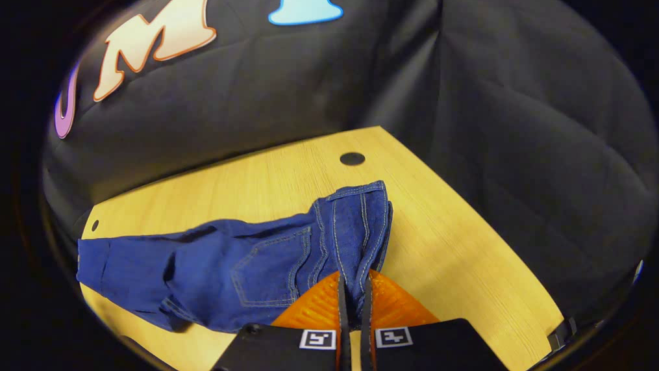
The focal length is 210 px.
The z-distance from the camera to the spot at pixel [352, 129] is 0.469m.
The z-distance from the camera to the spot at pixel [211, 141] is 0.384m.
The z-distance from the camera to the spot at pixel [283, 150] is 0.437m.
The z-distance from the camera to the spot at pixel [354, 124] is 0.461m.
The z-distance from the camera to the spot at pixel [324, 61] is 0.332m.
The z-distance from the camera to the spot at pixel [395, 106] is 0.452m.
